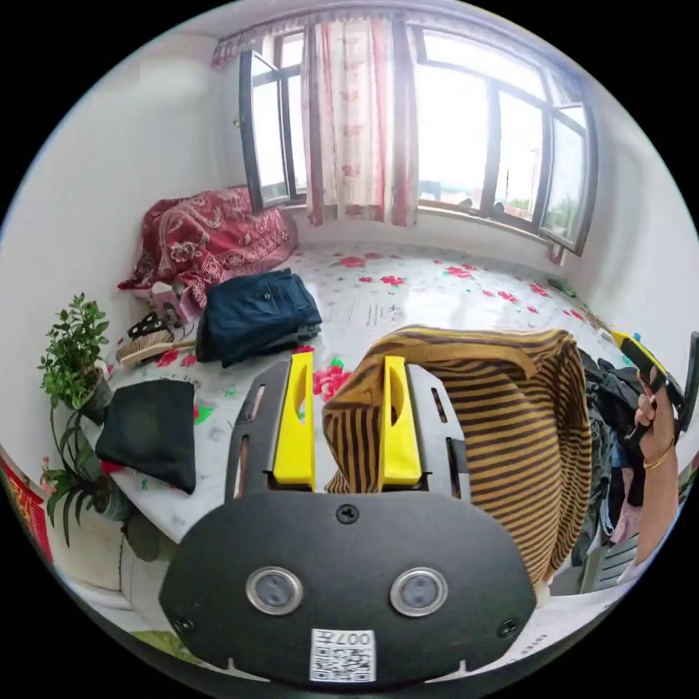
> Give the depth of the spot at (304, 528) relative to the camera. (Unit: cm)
4.2
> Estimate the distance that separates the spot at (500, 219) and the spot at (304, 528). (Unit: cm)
197.5
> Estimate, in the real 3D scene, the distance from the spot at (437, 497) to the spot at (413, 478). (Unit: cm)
1.2
